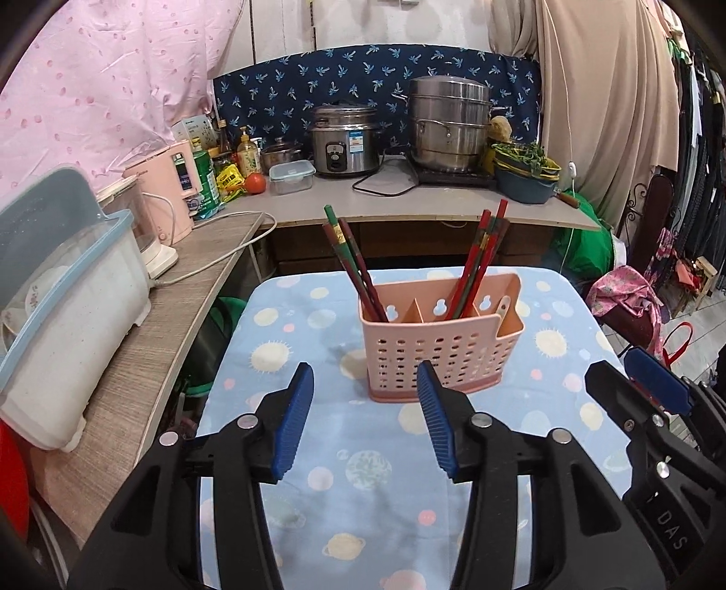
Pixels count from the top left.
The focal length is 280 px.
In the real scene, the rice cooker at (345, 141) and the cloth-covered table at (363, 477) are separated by 89.6 cm, point to point.
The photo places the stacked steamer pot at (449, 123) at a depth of 69.2 cm.
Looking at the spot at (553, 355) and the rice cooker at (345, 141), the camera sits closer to the spot at (553, 355).
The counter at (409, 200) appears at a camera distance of 74.6 cm.
